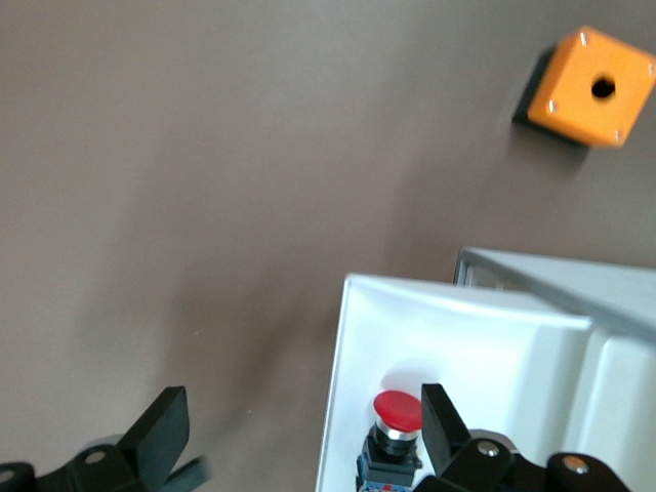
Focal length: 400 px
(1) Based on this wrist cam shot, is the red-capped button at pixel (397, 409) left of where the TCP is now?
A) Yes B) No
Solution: B) No
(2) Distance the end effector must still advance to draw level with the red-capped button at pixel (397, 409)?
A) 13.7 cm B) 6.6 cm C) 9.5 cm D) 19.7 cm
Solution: C) 9.5 cm
